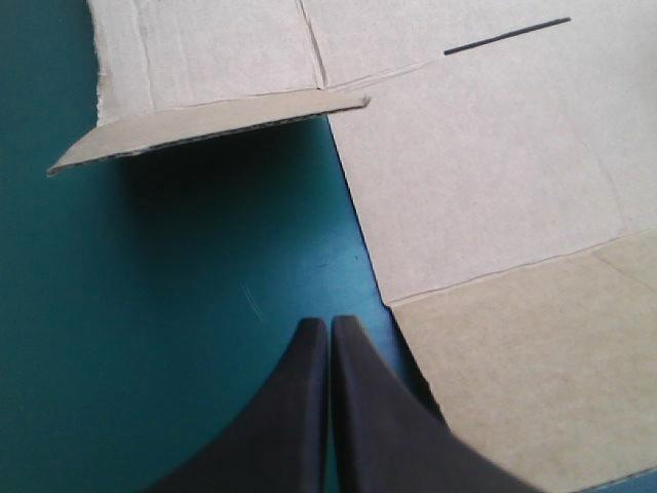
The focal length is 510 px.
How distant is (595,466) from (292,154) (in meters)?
0.170

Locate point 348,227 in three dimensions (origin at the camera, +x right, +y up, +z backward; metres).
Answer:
(0.010, -0.003, -0.217)

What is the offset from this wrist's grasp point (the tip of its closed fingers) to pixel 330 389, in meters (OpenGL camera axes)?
(0.000, -0.003, 0.015)

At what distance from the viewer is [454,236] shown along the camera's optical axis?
0.215 m

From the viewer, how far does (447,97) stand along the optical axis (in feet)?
0.771

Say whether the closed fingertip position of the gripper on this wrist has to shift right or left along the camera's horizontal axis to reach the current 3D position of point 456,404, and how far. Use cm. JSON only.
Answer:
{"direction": "right", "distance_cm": 4.9}

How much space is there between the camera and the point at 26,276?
21.9 cm

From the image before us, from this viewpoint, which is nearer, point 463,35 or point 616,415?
point 616,415

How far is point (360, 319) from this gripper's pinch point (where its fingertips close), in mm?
87

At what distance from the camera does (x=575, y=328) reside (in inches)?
7.90

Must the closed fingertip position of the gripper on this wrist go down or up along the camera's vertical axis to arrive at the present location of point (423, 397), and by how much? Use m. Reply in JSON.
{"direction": "down", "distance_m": 0.036}

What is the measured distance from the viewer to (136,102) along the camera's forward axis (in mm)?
243

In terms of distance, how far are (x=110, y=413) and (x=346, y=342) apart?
142mm

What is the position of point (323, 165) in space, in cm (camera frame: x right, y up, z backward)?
(0.0, 2.5, -22.7)

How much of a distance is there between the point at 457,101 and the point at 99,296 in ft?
0.587

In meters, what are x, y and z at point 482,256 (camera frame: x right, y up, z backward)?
(0.066, -0.015, -0.211)

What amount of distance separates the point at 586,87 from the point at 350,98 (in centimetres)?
10.8

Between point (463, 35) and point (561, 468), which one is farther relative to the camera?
point (463, 35)

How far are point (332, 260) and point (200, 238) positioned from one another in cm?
5.8

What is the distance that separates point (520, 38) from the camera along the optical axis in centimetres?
24.1

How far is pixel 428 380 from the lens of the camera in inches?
7.76

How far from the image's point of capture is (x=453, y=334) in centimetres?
20.3

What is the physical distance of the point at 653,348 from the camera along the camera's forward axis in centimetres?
19.7

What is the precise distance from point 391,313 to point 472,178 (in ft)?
0.228
